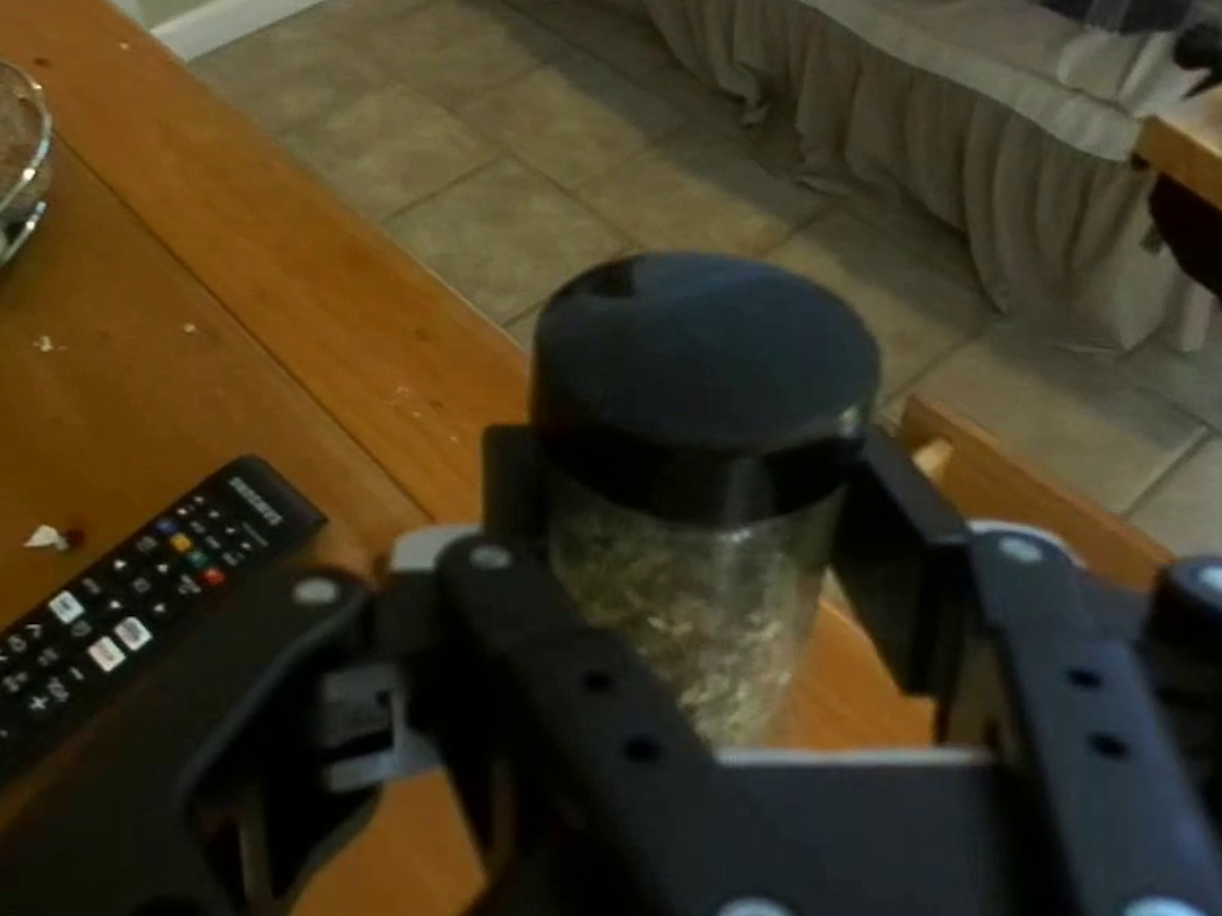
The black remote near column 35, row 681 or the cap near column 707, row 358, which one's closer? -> cap
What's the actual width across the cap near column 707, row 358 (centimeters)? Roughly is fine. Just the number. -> 4
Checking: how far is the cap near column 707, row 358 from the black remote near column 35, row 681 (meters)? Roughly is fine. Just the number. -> 0.29
